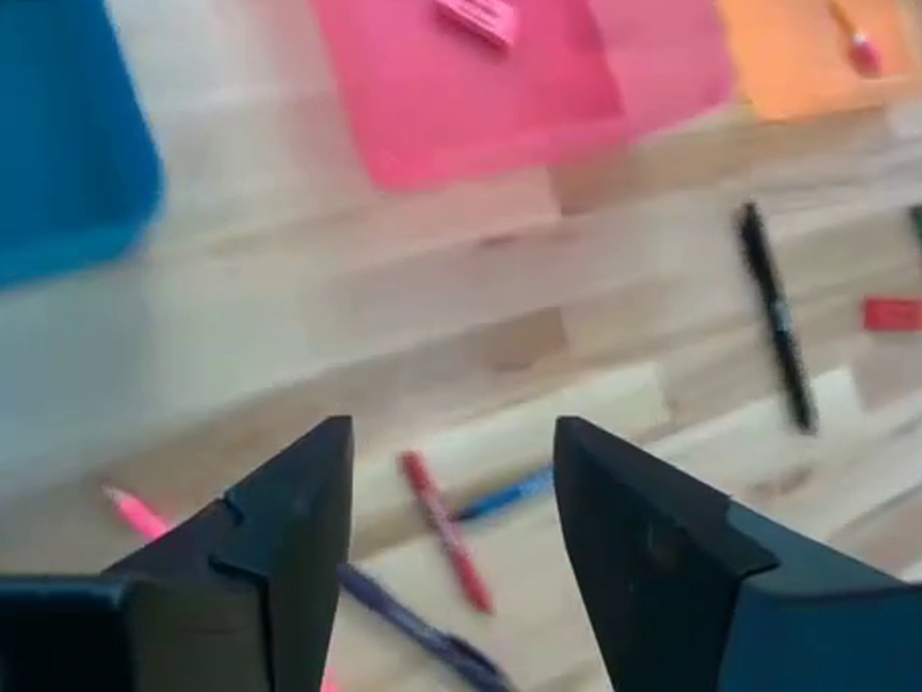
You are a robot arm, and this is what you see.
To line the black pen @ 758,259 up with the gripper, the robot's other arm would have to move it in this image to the left.
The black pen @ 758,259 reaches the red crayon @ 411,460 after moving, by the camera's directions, 21.3 cm left, 10.6 cm down and 8.4 cm back.
